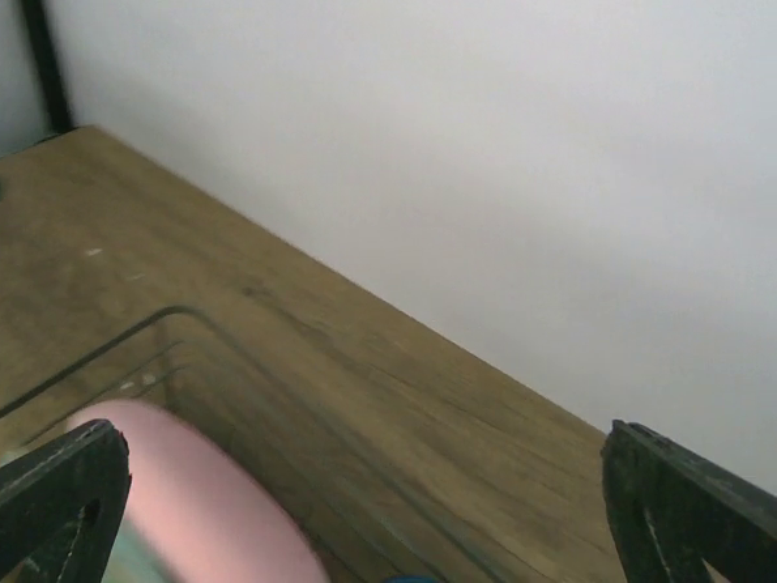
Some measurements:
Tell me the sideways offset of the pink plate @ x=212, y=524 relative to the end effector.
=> 7.2 cm to the left
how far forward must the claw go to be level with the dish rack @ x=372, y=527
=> 21.5 cm
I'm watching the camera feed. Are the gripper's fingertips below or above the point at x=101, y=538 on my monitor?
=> above
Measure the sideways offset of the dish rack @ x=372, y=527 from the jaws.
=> 0.9 cm to the right
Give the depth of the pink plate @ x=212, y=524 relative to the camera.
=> 24.1 cm
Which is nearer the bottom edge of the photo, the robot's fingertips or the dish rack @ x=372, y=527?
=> the dish rack @ x=372, y=527
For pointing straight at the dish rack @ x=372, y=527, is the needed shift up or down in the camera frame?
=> down
